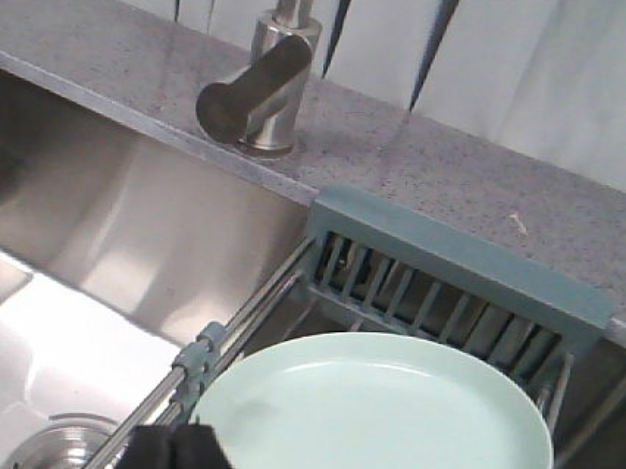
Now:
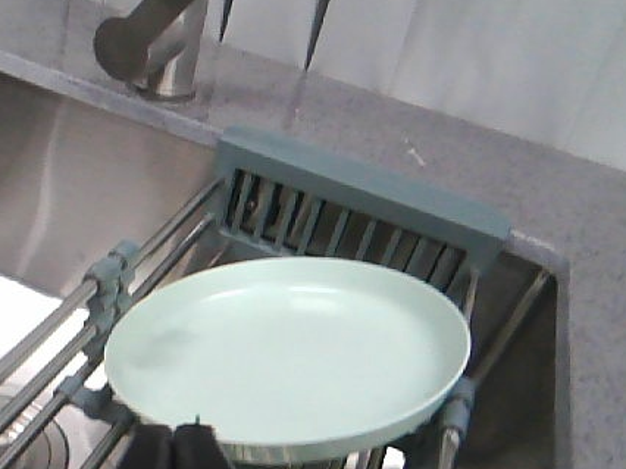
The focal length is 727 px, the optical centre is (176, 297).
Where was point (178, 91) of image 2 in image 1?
[276, 146]
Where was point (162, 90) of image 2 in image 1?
[260, 145]
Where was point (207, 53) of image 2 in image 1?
[309, 94]
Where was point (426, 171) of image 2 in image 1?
[528, 241]
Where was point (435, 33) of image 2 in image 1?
[551, 83]
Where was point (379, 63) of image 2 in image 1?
[488, 110]
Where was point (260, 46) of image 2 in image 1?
[364, 84]
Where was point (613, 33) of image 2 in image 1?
out of view
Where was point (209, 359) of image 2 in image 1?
[288, 437]
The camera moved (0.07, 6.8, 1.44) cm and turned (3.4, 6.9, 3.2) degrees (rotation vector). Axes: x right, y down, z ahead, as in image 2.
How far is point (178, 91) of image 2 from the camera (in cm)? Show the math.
Match in image 1: (276, 146)
Lens distortion: small
With the camera's turn undone = (276, 146) rotated by (-3.4, -6.9, -3.2) degrees = (180, 189)
Disparity in y = 189 − 91 = 98 px
Pixels from centre = 189 − 297 = -108 px
Depth = (focal length × move down − pixels from centre × move ahead) ÷ disparity = (727 × 6.8 − (-108) × 1.44) ÷ 98 = (4943.6 − (-155.52)) ÷ 98 = 5099.12 ÷ 98 = 52.0 cm
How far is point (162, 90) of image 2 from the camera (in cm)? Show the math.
Match in image 1: (260, 145)
Lens distortion: small
With the camera's turn undone = (260, 145) rotated by (-3.4, -6.9, -3.2) degrees = (164, 188)
Disparity in y = 188 − 90 = 98 px
Pixels from centre = 188 − 297 = -109 px
Depth = (focal length × move down − pixels from centre × move ahead) ÷ disparity = (727 × 6.8 − (-109) × 1.44) ÷ 98 = (4943.6 − (-156.96)) ÷ 98 = 5100.56 ÷ 98 = 52.0 cm
